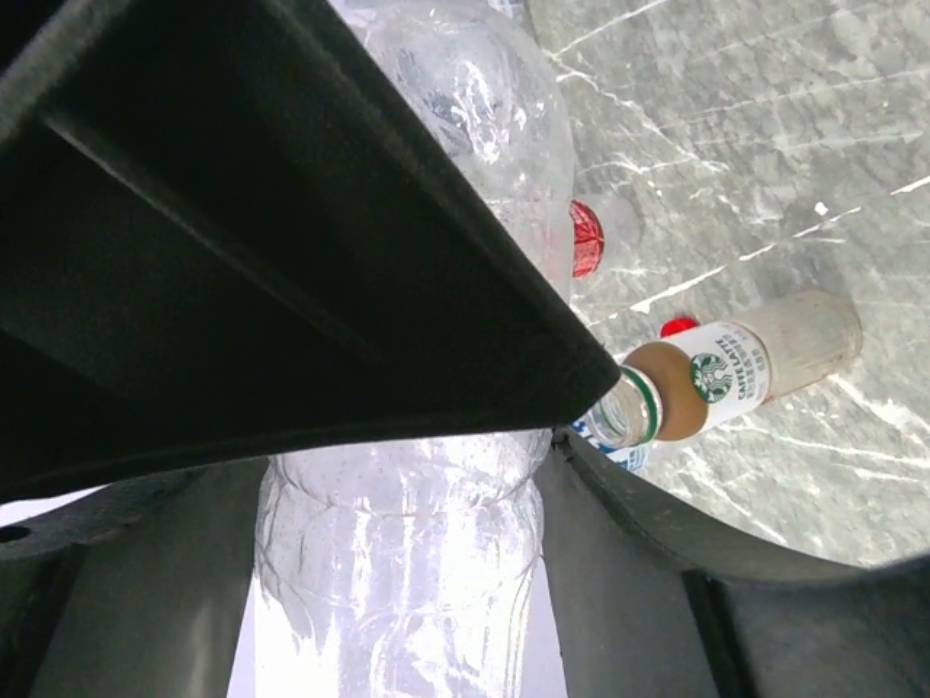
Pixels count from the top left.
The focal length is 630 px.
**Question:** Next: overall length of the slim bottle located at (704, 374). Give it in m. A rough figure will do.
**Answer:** 0.16 meters end to end.

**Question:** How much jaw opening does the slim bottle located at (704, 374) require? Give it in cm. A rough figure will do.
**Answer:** My estimate is 5 centimeters.

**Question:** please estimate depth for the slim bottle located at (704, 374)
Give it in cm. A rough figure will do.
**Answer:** Depth: 30 centimeters.

